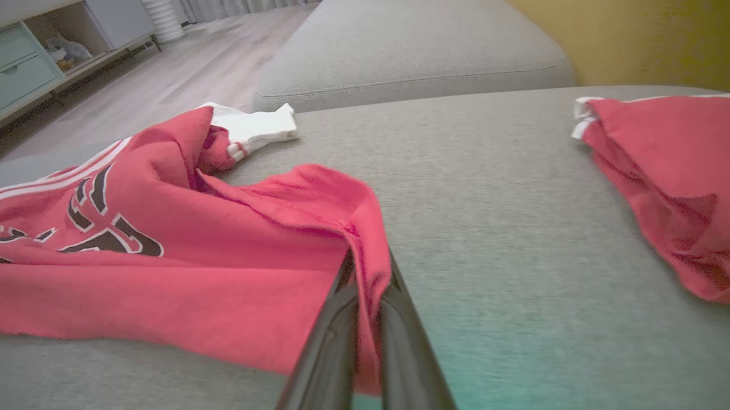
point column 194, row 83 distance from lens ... 160.0 centimetres
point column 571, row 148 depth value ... 20.0 centimetres
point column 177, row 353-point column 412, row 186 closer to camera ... Point column 177, row 353
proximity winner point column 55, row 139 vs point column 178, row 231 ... Point column 178, row 231
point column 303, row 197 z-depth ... 15.4 centimetres
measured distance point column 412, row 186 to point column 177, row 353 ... 15.9 centimetres
